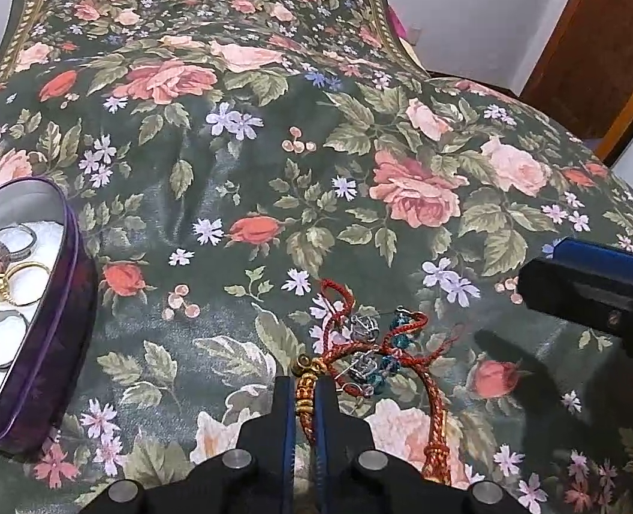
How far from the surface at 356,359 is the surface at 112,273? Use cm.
10.3
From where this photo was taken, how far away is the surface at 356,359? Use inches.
5.3
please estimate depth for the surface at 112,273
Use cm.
13.3
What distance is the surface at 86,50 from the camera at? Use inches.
14.5
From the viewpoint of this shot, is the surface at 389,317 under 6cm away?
No
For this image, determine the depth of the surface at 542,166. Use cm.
19.5
